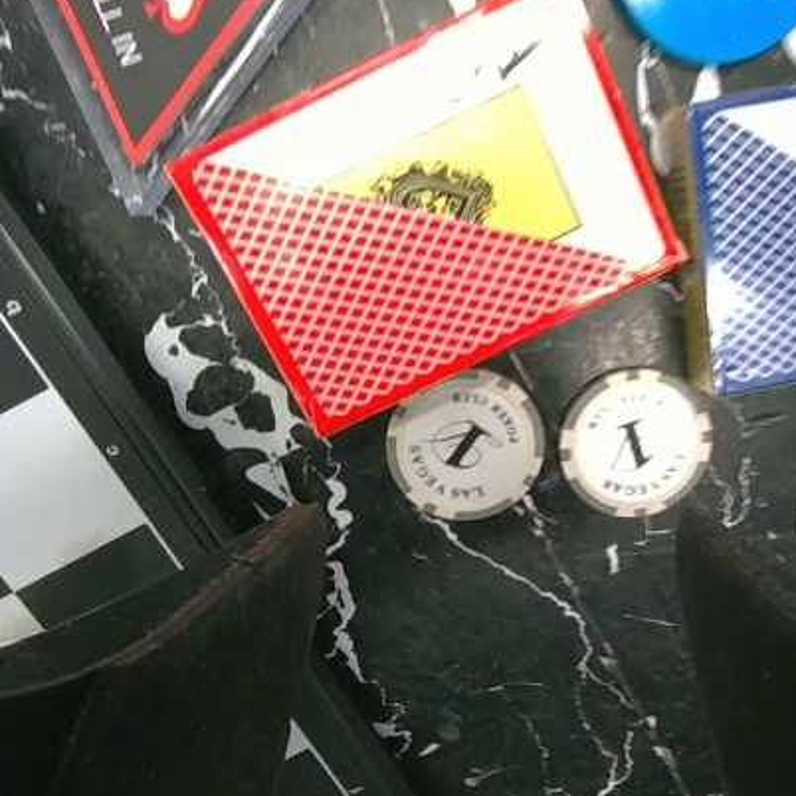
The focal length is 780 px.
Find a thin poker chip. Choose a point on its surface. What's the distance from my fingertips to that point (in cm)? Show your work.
Where the fingertips would meet: at (498, 531), depth ≈ 14.9 cm
Thin poker chip: at (468, 438), depth ≈ 19.6 cm
Forward = object depth − fingertip depth = 19.6 − 14.9 = 4.7 cm
Right of the fingertips ≈ -0.8 cm
Down from the fingertips ≈ -1.8 cm
Straight-line distance = √(forward² + right² + down²) = √(4.7² + (-0.8)² + (-1.8)²) = 5.1 cm
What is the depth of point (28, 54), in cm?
16.5
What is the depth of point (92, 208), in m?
0.175
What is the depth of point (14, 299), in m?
0.160
